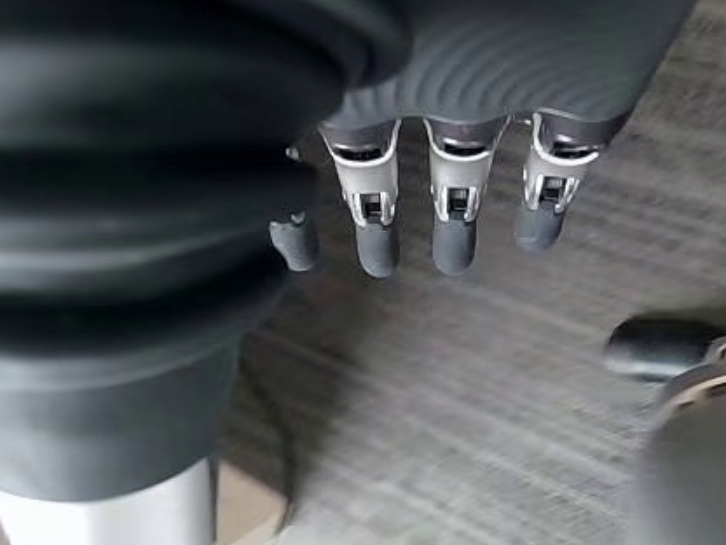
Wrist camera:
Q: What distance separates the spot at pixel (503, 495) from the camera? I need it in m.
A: Depth: 0.665 m.
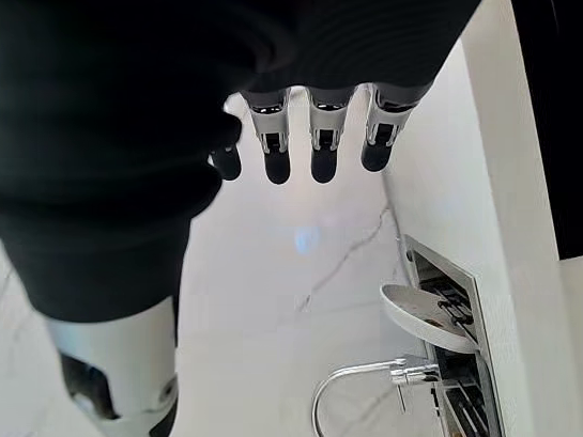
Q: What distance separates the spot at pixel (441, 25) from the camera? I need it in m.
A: Depth: 0.078 m.
